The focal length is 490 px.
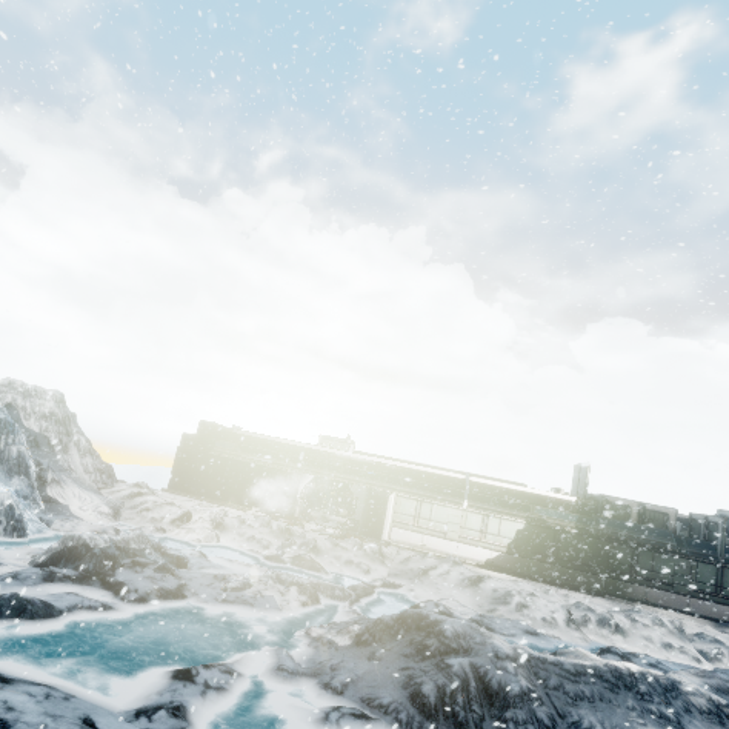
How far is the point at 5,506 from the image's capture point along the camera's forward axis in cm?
1637

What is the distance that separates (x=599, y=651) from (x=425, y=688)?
424 inches

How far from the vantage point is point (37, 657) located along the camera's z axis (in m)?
9.32

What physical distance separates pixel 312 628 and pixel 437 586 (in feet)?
32.8

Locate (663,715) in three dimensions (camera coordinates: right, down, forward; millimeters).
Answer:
(6317, 7573, 10959)

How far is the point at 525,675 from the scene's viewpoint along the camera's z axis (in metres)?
11.2

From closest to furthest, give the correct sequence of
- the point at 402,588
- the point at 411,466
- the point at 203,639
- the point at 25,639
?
the point at 25,639 → the point at 203,639 → the point at 402,588 → the point at 411,466

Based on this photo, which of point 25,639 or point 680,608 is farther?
point 680,608

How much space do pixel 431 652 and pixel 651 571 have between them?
61.6 ft

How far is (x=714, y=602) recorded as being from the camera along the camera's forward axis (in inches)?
976

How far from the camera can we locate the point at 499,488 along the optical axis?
30.0 meters

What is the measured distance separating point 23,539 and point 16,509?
3.73 feet

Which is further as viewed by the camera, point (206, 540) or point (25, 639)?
point (206, 540)

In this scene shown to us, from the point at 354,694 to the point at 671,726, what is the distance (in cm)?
665

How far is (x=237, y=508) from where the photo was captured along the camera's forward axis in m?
28.5

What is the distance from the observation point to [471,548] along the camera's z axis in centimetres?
2684

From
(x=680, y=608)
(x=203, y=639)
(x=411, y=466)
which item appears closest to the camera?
(x=203, y=639)

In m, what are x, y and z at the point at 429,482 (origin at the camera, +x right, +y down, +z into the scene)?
(3.78, 7.27, 30.06)

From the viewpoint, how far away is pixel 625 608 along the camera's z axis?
80.0 ft

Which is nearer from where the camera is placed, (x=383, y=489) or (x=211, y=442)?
(x=383, y=489)

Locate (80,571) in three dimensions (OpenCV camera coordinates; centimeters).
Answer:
(-838, 614, 1353)

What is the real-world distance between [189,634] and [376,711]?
5.37 m

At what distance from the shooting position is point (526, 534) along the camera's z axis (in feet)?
87.4
